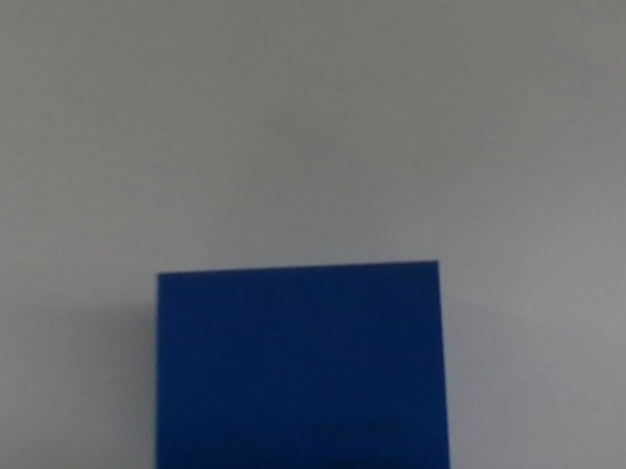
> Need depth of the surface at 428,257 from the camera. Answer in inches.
About 7.6 inches.
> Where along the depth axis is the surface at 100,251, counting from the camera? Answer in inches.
About 7.8 inches.
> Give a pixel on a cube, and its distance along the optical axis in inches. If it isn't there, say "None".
302,407, 5.6 inches
